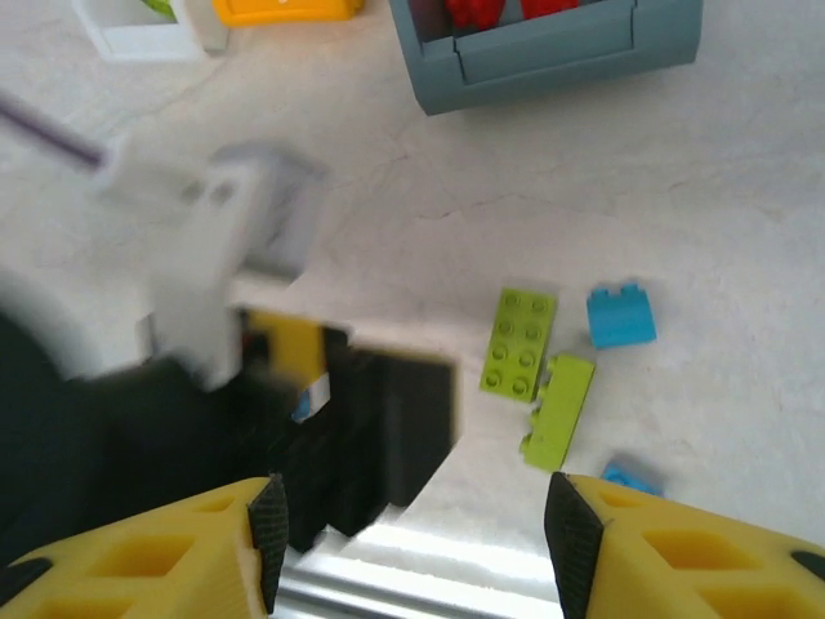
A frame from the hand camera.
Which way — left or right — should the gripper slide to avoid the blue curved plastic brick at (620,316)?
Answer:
left
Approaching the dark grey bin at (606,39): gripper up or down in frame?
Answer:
up
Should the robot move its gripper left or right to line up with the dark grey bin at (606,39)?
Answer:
right
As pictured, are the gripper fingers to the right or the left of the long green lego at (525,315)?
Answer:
left
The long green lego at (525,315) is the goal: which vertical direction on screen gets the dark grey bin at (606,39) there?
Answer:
down
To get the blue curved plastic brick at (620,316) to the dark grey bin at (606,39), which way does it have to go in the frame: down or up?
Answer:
up
